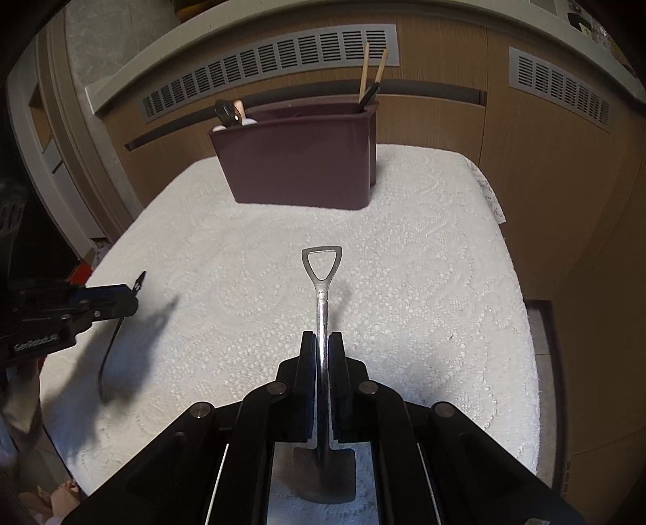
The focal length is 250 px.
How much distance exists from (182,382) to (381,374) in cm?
14.4

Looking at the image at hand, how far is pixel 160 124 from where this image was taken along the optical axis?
0.425 m

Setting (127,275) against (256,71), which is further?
(256,71)

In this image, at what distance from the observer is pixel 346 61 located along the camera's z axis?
29.0 cm

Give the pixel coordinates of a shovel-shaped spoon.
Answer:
(322, 279)

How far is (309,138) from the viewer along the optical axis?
0.682 ft

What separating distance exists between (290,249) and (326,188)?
0.251ft

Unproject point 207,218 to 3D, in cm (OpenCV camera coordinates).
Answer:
(-14.9, -7.3, 29.4)

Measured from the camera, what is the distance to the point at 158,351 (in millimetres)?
172

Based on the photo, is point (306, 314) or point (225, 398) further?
point (306, 314)

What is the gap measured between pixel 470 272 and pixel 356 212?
13.2cm

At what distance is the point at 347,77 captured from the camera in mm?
312

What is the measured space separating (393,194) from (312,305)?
171mm

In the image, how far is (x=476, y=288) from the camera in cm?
17.2

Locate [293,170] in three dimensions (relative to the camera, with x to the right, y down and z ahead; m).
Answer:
(-0.029, -0.108, 0.242)

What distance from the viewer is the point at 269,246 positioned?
0.238 m

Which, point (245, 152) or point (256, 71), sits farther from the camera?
point (256, 71)

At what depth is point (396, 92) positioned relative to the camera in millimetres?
321
